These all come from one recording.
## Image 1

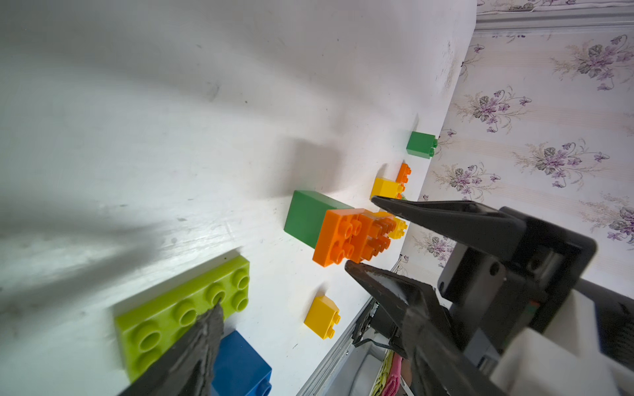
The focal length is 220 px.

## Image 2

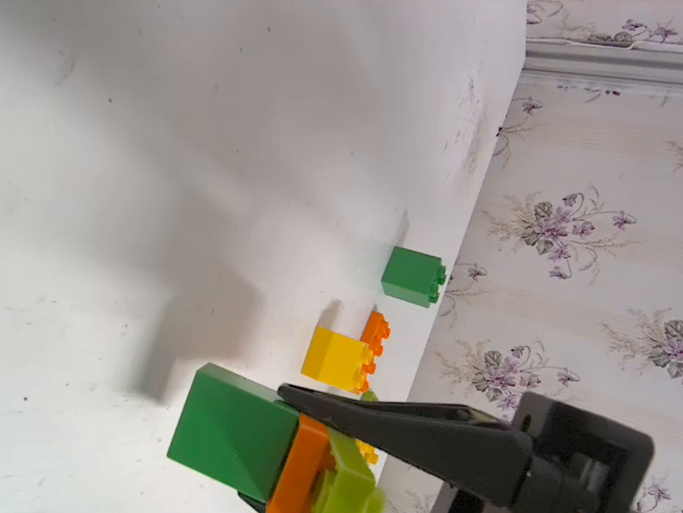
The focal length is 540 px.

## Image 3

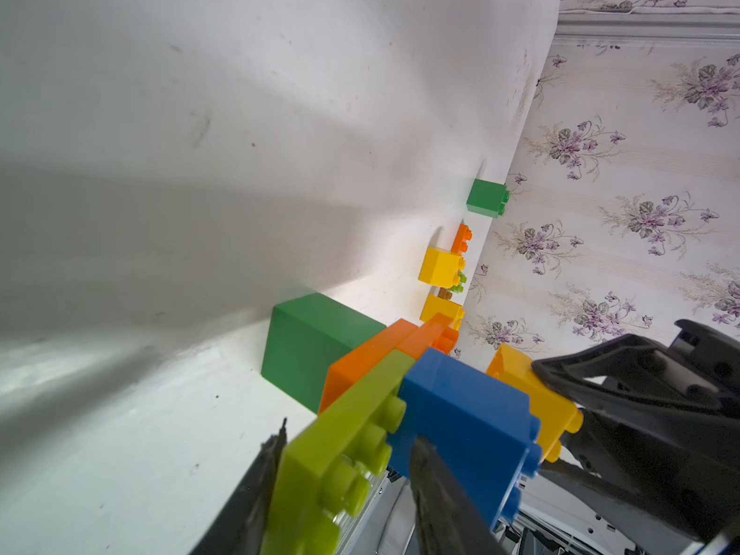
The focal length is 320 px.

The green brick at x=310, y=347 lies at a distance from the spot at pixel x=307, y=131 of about 7.5 centimeters.
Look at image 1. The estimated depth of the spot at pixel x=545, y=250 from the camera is 12.4 centimeters.
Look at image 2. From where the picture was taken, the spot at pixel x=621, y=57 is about 88.7 centimeters away.
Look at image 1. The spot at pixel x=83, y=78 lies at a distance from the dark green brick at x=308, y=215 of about 12.5 centimeters.
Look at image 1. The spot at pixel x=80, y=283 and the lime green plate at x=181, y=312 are 4.0 centimeters apart.
